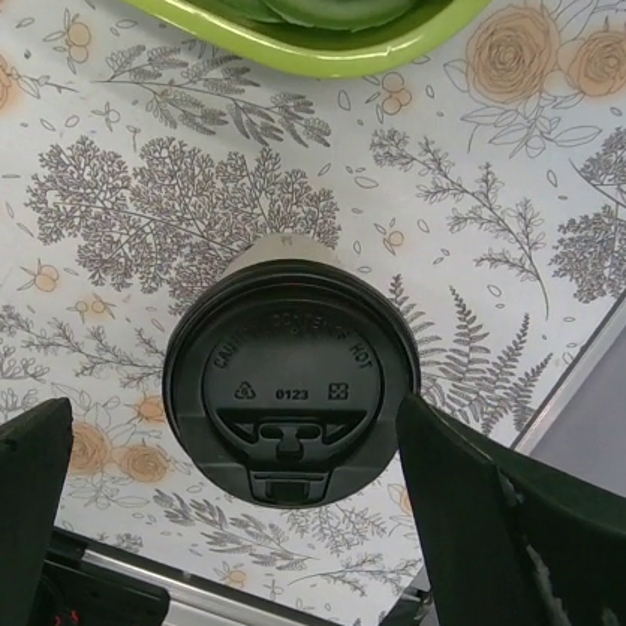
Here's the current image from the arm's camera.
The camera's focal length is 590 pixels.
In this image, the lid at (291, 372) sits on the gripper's right.
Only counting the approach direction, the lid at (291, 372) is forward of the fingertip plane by three centimetres.
